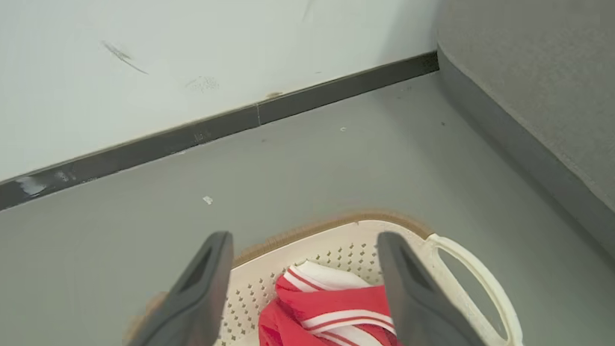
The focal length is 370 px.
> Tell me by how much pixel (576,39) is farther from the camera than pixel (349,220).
6.0 cm
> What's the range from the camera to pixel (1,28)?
39.2 cm
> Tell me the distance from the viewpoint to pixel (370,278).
38.2 cm
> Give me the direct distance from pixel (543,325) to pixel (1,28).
68.6 cm
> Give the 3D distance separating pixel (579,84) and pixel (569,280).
23.8 cm
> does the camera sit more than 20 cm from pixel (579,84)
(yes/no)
Yes
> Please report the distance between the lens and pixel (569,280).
43.5 cm
